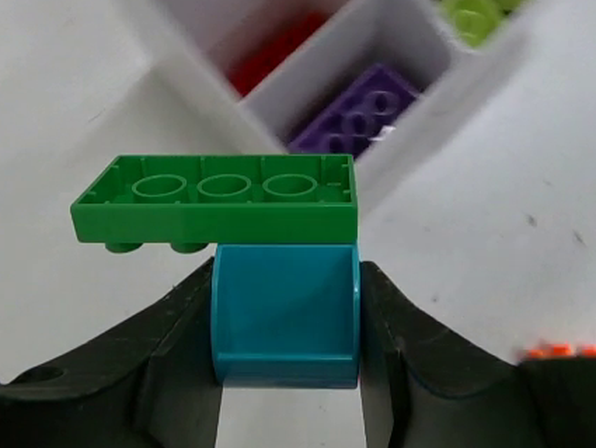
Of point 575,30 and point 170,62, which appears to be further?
point 575,30

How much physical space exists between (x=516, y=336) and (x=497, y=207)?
7.0cm

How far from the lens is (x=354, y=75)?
29.1 centimetres

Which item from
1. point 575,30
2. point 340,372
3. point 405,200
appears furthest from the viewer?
point 575,30

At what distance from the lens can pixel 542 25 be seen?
1.075 ft

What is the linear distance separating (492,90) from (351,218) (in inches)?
9.34

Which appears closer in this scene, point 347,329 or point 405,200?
point 347,329

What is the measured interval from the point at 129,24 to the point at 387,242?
201 mm

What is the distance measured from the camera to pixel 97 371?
76 millimetres

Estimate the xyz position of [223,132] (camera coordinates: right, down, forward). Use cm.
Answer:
(-4.1, -5.1, 30.4)

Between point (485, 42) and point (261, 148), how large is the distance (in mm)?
116

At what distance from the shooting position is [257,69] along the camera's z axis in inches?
11.78

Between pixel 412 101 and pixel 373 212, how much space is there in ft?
0.212

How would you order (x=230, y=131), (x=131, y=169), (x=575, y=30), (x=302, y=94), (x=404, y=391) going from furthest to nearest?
1. (x=575, y=30)
2. (x=230, y=131)
3. (x=302, y=94)
4. (x=131, y=169)
5. (x=404, y=391)

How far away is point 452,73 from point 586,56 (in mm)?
134

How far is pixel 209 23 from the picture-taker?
24.6 centimetres

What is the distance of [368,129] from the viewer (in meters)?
0.269

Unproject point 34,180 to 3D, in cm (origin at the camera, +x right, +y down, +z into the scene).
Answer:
(-14.7, -2.4, 30.8)

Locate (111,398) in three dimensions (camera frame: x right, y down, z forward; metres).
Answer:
(-0.022, 0.020, 0.065)

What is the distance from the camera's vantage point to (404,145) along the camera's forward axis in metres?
0.310

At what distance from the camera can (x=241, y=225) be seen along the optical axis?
0.122 meters

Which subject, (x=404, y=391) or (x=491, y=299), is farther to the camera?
(x=491, y=299)

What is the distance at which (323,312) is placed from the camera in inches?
4.78
